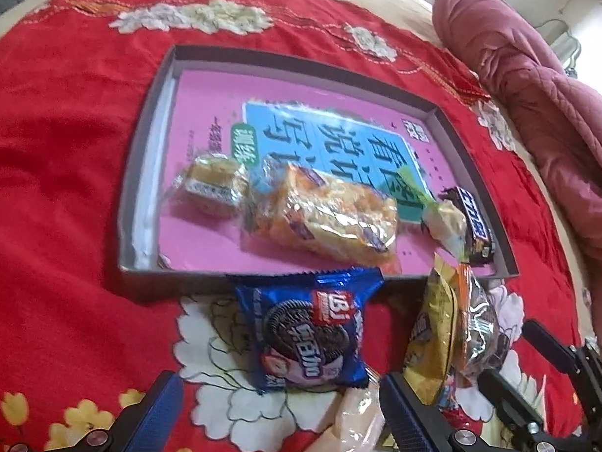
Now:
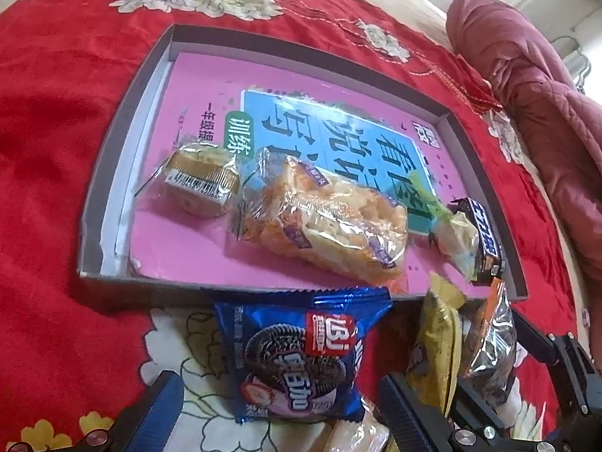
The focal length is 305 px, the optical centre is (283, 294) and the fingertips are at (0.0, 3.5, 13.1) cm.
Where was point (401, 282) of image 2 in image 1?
[394, 264]
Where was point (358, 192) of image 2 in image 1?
[351, 189]
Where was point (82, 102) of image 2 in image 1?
[100, 123]
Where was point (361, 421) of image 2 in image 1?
[367, 387]
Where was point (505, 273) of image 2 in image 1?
[496, 254]
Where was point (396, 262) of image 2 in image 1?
[388, 247]
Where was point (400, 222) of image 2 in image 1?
[390, 213]
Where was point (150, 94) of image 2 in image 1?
[160, 112]
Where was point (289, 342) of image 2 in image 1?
[300, 315]
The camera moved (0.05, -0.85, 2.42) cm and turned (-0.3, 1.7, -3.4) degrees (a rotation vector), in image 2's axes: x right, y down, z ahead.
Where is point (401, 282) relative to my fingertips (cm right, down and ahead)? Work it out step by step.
In image 1: (394, 264)
Lens distortion: small
Corrected for the turn = (394, 264) rotated by (0.3, -1.7, 3.4) degrees = (386, 269)
Disparity in x = 386 - 401 = -15 px
Pixels from centre = 386 - 283 = 103 px
Depth = (focal length * move right - pixels from centre * move ahead) / disparity = (305 * 0.05 - 103 * 2.42) / (-15) = (15.25 - 249.26) / (-15) = -234.01 / (-15) = 15.6 cm
Right of the camera ≈ 6.4 cm
Down from the camera ≈ -0.7 cm
Offset = (right, down, depth) - fingertips = (6.4, -0.7, 15.6) - (0.0, 3.5, 13.1) = (6.4, -4.2, 2.5) cm
Would the fingertips close on that exact spot? no
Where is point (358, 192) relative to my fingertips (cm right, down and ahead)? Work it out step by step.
In image 1: (351, 189)
Lens distortion: small
Corrected for the turn = (351, 189) rotated by (0.3, -1.7, 3.4) degrees = (348, 192)
Disparity in x = 348 - 358 = -10 px
Pixels from centre = 348 - 283 = 65 px
Depth = (focal length * move right - pixels from centre * move ahead) / disparity = (305 * 0.05 - 65 * 2.42) / (-10) = (15.25 - 157.3) / (-10) = -142.05 / (-10) = 14.2 cm
Right of the camera ≈ 3.7 cm
Down from the camera ≈ -5.0 cm
Offset = (right, down, depth) - fingertips = (3.7, -5.0, 14.2) - (0.0, 3.5, 13.1) = (3.7, -8.5, 1.1) cm
Would the fingertips close on that exact spot? no
